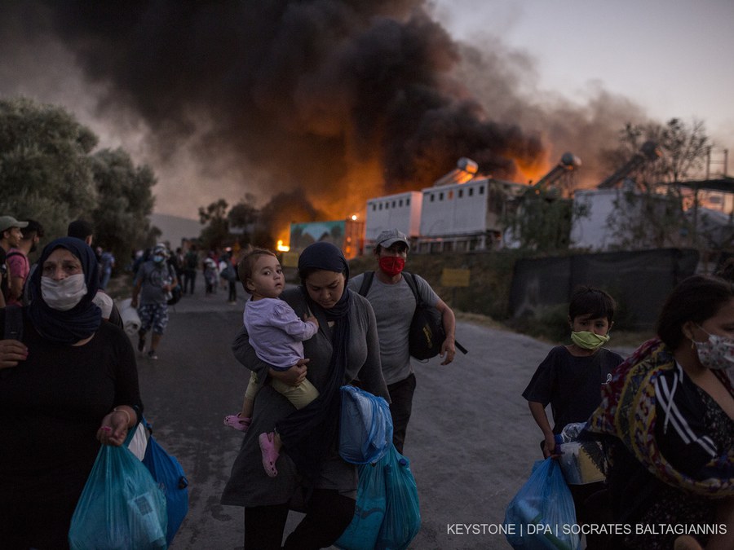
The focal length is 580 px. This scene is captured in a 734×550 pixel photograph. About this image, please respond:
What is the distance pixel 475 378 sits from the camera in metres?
9.22

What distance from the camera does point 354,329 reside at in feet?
8.82

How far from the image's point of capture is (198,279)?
36.1 m

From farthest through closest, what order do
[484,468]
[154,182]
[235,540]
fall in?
[154,182], [484,468], [235,540]

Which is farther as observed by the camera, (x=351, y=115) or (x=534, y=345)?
(x=351, y=115)

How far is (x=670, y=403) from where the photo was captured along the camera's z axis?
180 centimetres

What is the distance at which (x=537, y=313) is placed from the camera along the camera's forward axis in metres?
15.7

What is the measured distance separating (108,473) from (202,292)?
75.4ft

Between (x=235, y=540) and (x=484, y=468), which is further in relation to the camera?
(x=484, y=468)

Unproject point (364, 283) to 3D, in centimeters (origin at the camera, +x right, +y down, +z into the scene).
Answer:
(-1, 6, 421)

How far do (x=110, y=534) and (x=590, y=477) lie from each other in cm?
203

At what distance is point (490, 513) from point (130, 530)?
285 centimetres

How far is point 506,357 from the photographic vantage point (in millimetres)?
11188

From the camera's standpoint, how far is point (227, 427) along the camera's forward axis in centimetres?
583

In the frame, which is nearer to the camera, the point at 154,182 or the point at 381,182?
the point at 154,182

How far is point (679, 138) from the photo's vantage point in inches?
945

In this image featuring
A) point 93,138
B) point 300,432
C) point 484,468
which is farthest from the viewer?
point 93,138

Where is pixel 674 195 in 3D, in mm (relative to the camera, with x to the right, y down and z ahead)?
(11870, -3058, 22359)

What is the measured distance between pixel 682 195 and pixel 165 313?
2035 centimetres

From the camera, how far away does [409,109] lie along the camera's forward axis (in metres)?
71.8

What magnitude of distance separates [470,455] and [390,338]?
2091mm

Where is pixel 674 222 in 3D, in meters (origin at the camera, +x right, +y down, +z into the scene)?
(11.21, -1.93, 21.11)

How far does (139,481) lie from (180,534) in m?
1.70
